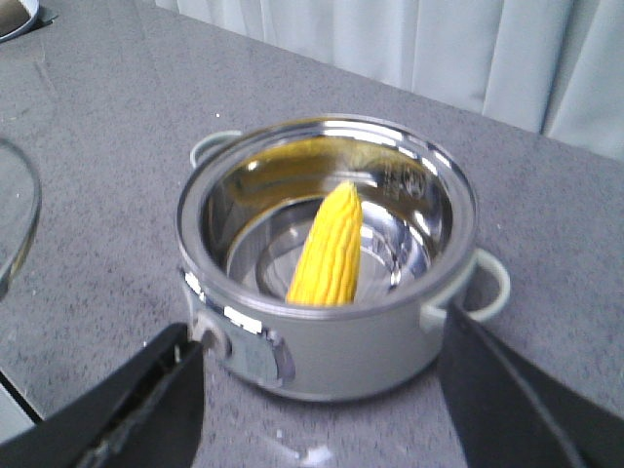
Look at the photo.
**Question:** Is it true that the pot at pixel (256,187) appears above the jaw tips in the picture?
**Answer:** yes

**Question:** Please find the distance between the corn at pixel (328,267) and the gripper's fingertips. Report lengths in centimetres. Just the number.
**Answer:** 26.6

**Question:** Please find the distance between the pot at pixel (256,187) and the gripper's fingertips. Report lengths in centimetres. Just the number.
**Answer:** 35.7

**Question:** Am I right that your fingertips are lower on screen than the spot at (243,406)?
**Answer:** no

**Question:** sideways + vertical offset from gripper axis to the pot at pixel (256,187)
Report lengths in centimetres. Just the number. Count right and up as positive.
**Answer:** (-5.6, -6.0)

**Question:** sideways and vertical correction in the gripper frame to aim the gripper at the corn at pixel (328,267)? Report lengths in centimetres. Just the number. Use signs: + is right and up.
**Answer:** (1.0, -9.7)

